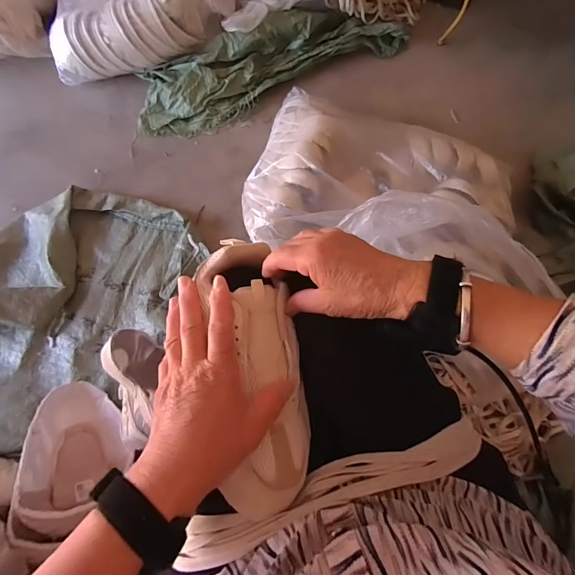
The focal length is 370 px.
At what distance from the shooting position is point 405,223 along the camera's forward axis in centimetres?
55.4

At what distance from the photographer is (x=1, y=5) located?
84.2cm

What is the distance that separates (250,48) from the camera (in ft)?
3.007

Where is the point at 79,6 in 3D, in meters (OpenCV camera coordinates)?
(-0.519, -0.704, 0.852)

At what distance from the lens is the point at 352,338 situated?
502 millimetres

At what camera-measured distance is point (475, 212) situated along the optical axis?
46.6cm

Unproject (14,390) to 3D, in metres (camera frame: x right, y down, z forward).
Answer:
(-0.503, 0.181, 0.732)

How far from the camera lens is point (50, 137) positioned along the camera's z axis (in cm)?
91.3

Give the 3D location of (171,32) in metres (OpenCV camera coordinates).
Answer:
(-0.283, -0.630, 0.838)

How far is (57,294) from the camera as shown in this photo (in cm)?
75.7

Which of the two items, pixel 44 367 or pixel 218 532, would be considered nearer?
pixel 218 532

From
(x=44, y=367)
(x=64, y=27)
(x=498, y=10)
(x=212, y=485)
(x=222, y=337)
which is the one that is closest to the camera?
(x=212, y=485)

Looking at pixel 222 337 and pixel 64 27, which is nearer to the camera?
pixel 222 337

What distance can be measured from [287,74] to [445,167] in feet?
1.737

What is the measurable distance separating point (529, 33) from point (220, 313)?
1.607 m

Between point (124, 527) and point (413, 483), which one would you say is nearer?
point (124, 527)

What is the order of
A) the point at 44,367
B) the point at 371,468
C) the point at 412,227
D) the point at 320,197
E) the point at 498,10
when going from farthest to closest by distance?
the point at 498,10 → the point at 44,367 → the point at 320,197 → the point at 412,227 → the point at 371,468

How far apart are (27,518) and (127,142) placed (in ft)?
2.541

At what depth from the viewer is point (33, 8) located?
2.953 feet

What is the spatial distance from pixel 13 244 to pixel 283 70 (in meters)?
0.779

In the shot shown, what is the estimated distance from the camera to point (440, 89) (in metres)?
0.958

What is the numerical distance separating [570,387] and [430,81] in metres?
0.998

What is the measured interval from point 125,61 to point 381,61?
70.6cm
